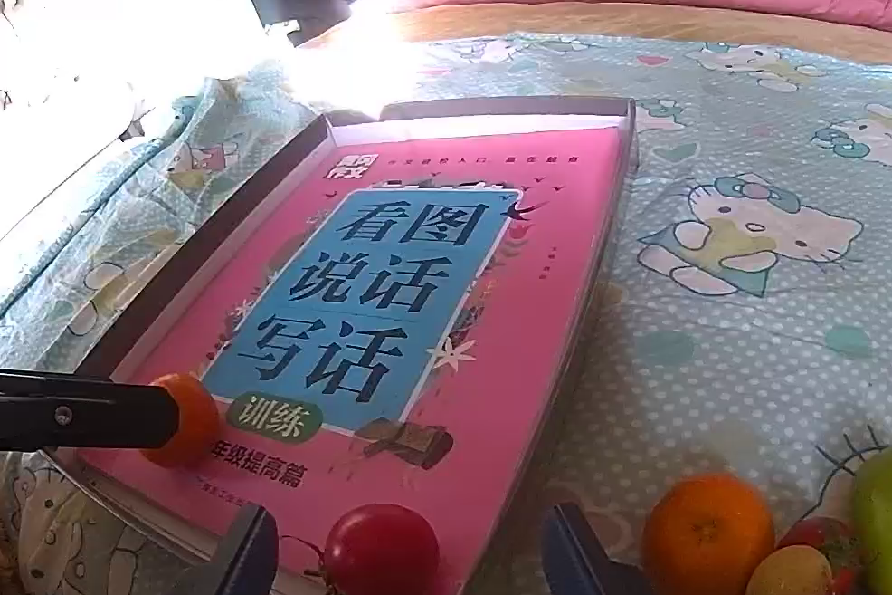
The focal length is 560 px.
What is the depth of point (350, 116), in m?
0.37
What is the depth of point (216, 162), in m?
0.45
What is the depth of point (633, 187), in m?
0.27
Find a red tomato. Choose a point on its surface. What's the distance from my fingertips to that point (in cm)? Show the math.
Where the fingertips would meet: pixel (418, 524), depth ≈ 12.9 cm
Red tomato: pixel (382, 555), depth ≈ 14.5 cm
Ahead = object depth − fingertip depth = 14.5 − 12.9 = 1.6 cm
Right of the fingertips ≈ -1.0 cm
Down from the fingertips ≈ 1.4 cm
Straight-line distance = √(ahead² + right² + down²) = √(1.6² + (-1.0)² + 1.4²) = 2.3 cm
